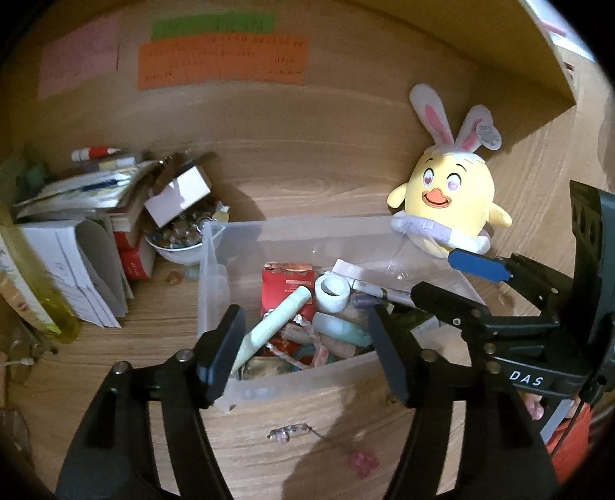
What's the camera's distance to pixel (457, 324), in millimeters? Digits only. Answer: 111
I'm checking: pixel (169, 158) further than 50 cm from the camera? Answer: No
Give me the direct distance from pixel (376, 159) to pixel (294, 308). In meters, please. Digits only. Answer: 0.275
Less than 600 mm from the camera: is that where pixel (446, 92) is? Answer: Yes
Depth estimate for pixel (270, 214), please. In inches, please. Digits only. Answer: 14.1
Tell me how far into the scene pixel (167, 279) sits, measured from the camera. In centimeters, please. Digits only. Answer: 24.7
